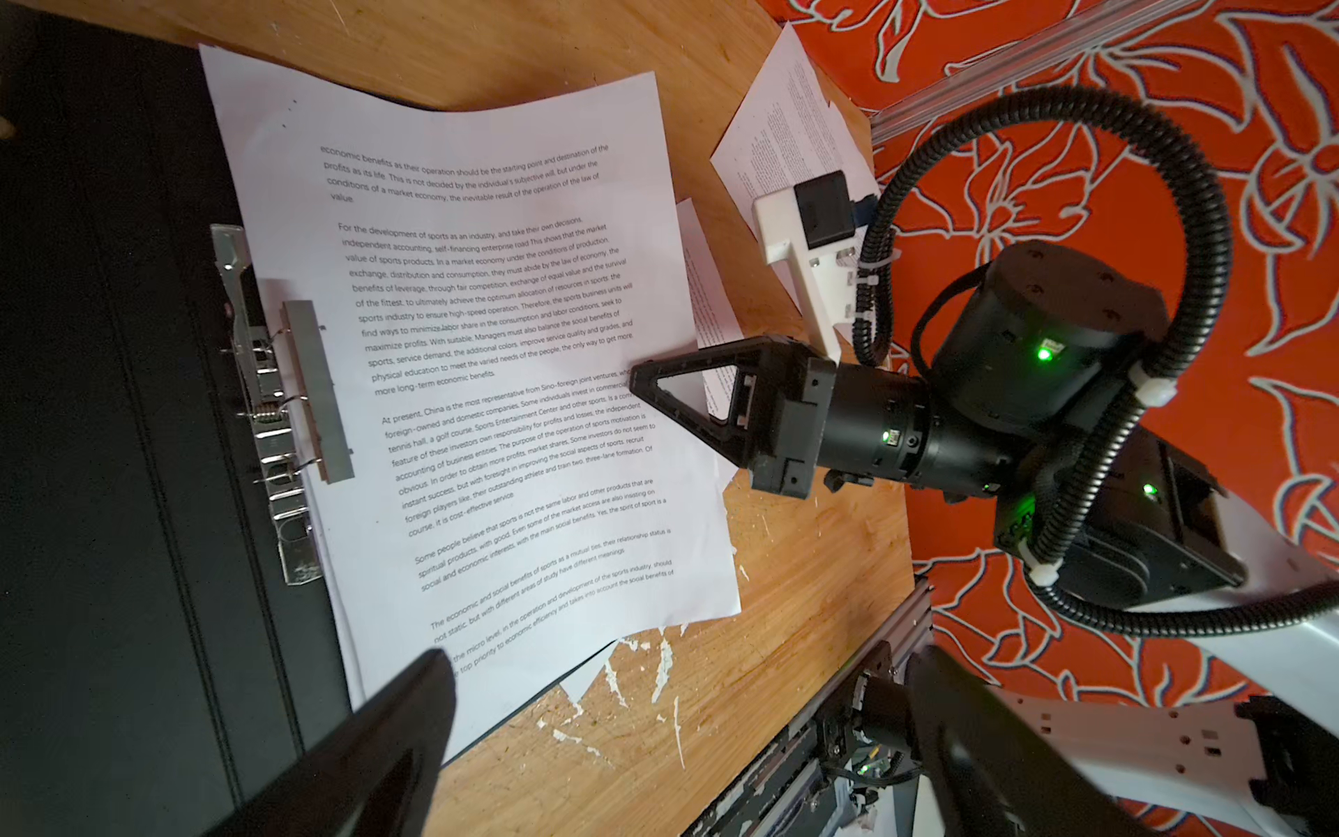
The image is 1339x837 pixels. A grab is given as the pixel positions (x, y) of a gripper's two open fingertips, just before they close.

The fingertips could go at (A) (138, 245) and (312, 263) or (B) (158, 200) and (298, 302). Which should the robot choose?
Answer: A

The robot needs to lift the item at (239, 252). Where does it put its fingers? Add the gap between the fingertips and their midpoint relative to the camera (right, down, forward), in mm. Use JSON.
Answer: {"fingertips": [[179, 264], [285, 263]], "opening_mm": 32, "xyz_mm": [-176, -52, 186]}

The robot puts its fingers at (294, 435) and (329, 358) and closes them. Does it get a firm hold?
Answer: No

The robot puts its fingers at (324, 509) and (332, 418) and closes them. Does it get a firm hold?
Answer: No

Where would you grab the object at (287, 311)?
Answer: [[261, 402], [357, 389]]

